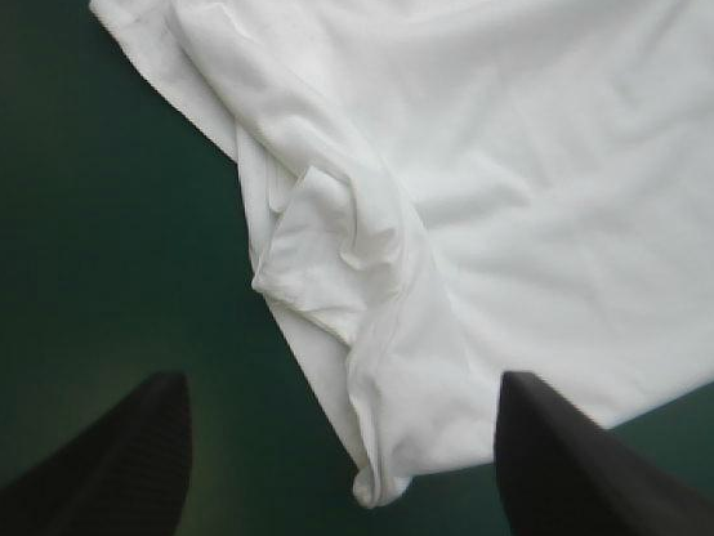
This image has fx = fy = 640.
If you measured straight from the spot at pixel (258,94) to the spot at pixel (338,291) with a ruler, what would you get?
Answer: 10.4 cm
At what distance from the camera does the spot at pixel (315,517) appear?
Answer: 31.2 cm
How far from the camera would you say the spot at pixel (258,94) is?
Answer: 30.8 cm
